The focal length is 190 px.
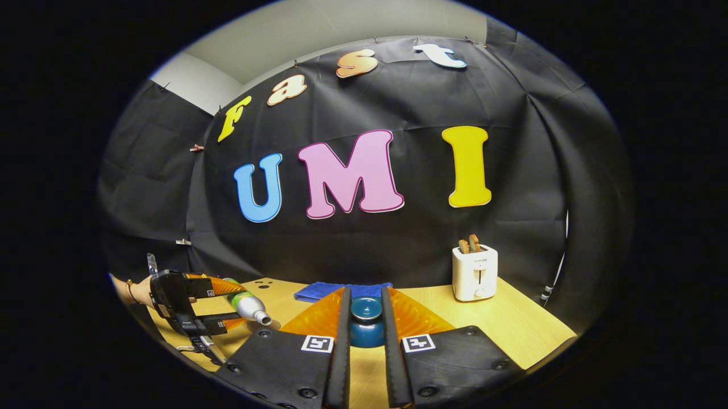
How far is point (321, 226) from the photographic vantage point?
703mm

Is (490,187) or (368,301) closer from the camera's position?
(368,301)

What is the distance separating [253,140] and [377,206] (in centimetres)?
84.5

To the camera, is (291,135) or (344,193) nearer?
(344,193)

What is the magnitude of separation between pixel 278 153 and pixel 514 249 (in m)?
1.086

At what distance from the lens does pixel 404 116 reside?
618 mm

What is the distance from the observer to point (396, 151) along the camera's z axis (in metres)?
0.621

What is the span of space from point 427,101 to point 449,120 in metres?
0.130

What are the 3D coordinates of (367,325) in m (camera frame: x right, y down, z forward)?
(0.001, 0.082, 0.094)

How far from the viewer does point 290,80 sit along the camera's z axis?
0.860 m

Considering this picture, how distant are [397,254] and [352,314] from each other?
1.844 feet

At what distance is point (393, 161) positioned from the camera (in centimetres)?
62.3

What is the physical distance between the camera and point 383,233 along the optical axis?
64.3 centimetres

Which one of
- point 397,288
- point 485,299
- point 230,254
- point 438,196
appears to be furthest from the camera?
point 230,254

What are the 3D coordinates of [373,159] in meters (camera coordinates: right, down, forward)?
(0.026, -0.207, 0.644)

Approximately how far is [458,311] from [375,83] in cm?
103.3

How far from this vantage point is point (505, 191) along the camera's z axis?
1.595ft

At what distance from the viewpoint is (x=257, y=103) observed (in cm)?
91.3

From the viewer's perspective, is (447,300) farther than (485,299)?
Yes

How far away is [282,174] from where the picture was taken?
0.747 metres

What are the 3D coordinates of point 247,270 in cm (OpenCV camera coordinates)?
(-67.0, 38.7, 82.3)

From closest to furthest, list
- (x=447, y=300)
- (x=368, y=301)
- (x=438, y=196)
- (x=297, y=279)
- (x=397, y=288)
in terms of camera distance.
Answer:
(x=368, y=301), (x=447, y=300), (x=438, y=196), (x=397, y=288), (x=297, y=279)

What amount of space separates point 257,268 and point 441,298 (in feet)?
2.912
